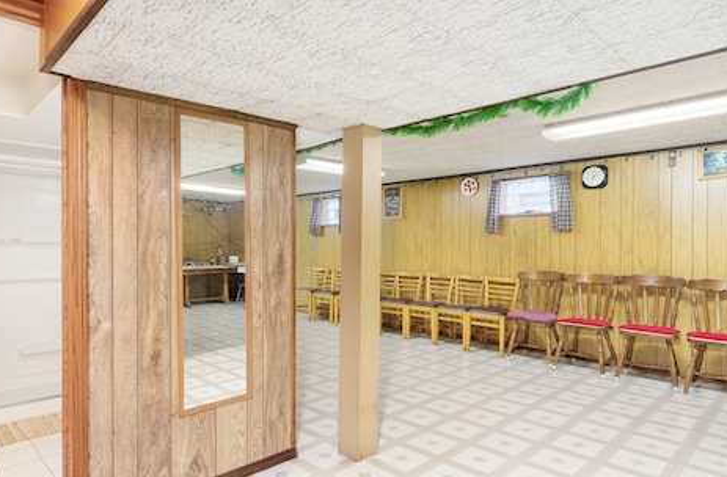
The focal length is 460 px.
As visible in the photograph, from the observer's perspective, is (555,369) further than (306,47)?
Yes

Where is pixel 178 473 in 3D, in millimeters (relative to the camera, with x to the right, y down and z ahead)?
(-929, 1175, 2207)

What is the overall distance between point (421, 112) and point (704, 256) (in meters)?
3.77

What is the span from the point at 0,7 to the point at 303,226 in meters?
7.43

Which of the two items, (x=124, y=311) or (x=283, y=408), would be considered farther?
(x=283, y=408)

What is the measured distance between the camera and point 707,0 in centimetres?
141

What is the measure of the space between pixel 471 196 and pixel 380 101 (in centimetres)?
426

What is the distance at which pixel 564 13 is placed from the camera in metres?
1.48

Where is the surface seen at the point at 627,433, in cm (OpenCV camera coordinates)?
(181, 136, 329)

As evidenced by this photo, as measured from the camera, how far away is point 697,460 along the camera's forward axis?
9.55ft

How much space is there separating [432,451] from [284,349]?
1.14 m

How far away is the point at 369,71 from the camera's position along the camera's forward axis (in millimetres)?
1938

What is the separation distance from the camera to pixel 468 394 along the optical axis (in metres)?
4.03

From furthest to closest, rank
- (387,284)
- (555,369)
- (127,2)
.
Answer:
(387,284)
(555,369)
(127,2)

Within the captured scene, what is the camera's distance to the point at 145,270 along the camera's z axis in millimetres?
2125

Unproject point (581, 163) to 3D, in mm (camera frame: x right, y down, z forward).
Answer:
(2447, -833, 5452)

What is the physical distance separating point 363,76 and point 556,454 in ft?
8.33

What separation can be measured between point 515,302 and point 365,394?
346 centimetres

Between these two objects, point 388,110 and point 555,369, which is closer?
point 388,110

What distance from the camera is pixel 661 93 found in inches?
124

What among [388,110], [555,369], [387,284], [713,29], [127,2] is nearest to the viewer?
[127,2]

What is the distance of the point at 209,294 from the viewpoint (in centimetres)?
299

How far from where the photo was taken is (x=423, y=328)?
6.92 m
